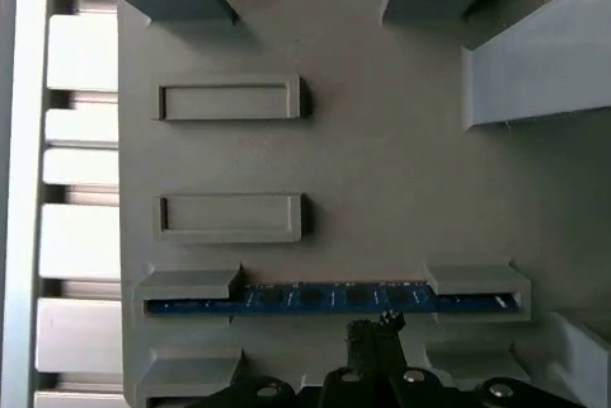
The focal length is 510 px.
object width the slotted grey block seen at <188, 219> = 0.7 in.
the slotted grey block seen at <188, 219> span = 2.2 in.
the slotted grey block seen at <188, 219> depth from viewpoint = 7.7 in.
